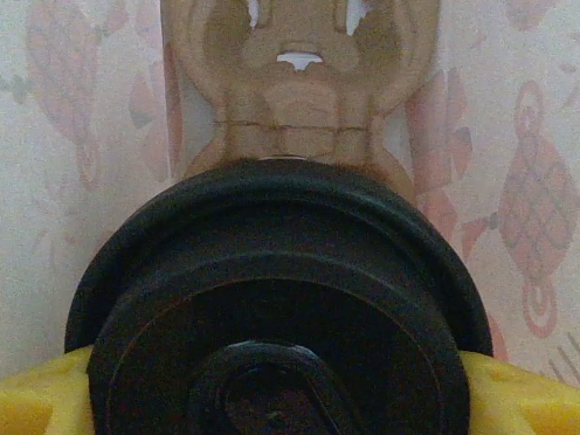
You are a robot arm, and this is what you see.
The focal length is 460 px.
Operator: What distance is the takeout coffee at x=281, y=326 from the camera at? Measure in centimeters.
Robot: 7.6 cm
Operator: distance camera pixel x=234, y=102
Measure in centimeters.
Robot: 18.5 cm
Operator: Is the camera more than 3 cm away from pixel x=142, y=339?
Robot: Yes
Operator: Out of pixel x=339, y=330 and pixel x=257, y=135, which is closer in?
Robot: Pixel x=339, y=330
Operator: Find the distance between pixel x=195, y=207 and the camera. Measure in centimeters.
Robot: 8.1 cm
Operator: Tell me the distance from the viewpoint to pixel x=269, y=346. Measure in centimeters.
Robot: 7.5 cm
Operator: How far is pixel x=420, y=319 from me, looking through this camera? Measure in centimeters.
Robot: 7.1 cm
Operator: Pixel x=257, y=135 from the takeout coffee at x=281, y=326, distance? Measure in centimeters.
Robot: 12.6 cm
